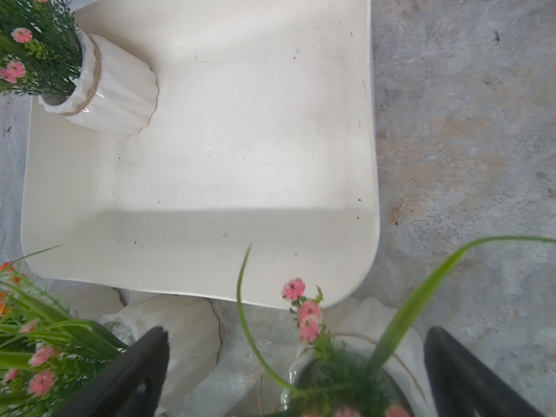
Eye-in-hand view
On which side should I place a label so it sits over the pink-blossomed pot at [121, 107], left or right?
1. left
2. right
1
When laying out callouts, which side of the twine at [97, 51], left or right, is farther from the gripper?
1. left
2. right
1
